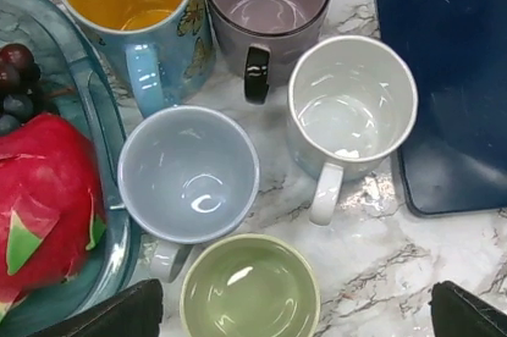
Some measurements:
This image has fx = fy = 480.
If the white mug at pixel (352, 100) tows the grey-blue mug at pixel (187, 172) behind it, which way is the pair heading in the image, right or left?
=> Right
Would it be wrong to deny that the pale green mug at pixel (249, 300) is to the left of the white mug at pixel (352, 100), from the camera's perspective?
=> Yes
